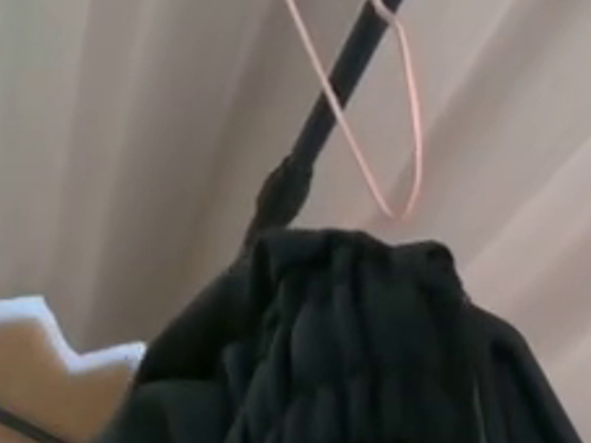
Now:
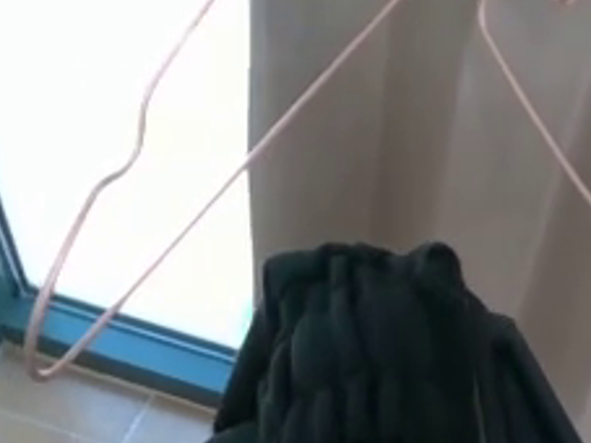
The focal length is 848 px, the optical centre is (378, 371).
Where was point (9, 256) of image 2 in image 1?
out of view
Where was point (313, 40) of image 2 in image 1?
out of view
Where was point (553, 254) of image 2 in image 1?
[264, 37]
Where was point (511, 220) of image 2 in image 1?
out of view
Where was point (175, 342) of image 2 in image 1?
out of view
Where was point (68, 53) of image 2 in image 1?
out of view
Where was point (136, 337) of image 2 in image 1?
out of view
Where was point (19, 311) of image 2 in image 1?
out of view
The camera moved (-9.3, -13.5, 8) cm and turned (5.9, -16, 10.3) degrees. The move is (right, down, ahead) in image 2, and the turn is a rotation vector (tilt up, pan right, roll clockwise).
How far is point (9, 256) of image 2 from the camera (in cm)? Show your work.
Match in image 1: out of view, so can't triangulate
Depth: about 151.4 cm
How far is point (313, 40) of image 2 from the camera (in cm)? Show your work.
Match in image 1: out of view, so can't triangulate
Depth: about 70.9 cm
